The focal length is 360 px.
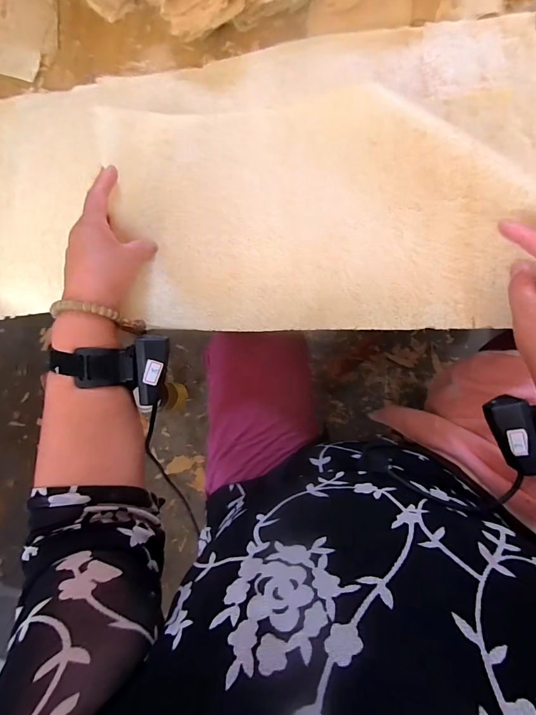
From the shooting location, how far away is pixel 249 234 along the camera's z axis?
424 mm

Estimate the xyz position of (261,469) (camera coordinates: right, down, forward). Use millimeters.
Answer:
(-6, 144, 459)

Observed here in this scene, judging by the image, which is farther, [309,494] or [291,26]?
[291,26]

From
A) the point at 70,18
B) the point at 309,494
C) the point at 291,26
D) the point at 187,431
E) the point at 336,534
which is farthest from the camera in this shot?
the point at 187,431

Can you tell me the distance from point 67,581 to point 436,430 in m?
0.434

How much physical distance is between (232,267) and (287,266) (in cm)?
6.1

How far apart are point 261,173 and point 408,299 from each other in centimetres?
22.3

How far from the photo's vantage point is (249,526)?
0.987 feet

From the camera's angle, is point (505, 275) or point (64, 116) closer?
point (505, 275)

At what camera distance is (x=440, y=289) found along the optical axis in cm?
37.8

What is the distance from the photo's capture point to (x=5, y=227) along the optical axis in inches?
19.13

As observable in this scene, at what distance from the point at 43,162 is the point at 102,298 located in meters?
0.267

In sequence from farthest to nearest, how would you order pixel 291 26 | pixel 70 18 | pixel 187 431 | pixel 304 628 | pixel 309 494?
pixel 187 431, pixel 70 18, pixel 291 26, pixel 309 494, pixel 304 628

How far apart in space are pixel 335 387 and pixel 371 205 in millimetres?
523

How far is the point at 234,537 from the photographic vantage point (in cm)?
29.4

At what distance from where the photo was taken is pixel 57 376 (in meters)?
0.339

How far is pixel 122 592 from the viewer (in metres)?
0.271

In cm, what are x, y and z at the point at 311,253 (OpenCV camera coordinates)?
(5.0, -11.3, 40.4)

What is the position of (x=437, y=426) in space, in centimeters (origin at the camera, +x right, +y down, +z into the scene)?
(23.1, 9.4, 47.9)

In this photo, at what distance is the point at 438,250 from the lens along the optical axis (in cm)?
37.7

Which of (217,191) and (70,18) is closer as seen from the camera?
(217,191)

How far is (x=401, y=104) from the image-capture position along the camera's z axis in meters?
0.371

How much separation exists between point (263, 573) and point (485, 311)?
12.56 inches
